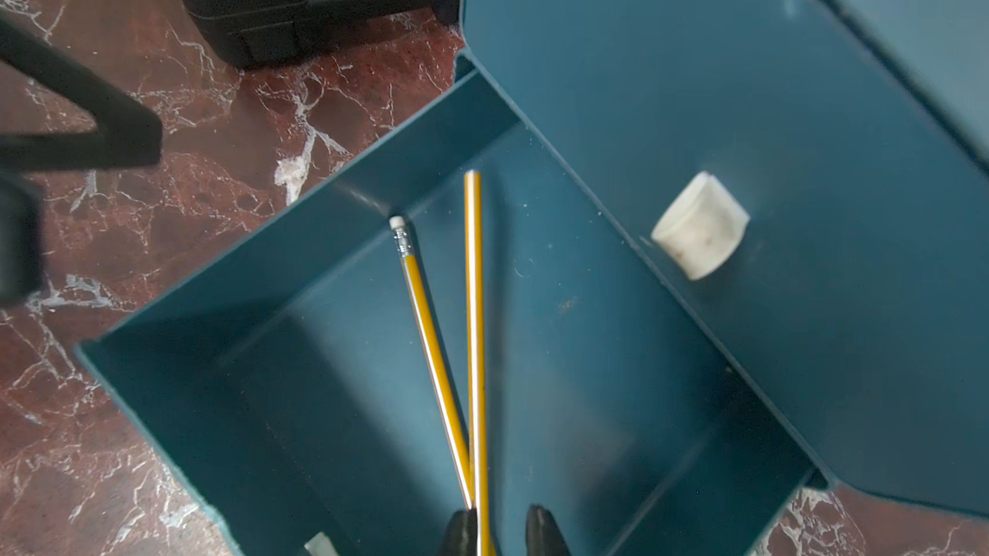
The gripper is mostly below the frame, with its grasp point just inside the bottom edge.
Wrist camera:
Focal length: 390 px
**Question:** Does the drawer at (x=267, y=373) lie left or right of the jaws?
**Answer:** I'd say left.

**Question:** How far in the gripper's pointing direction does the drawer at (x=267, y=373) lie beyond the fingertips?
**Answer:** Approx. 7.9 centimeters.

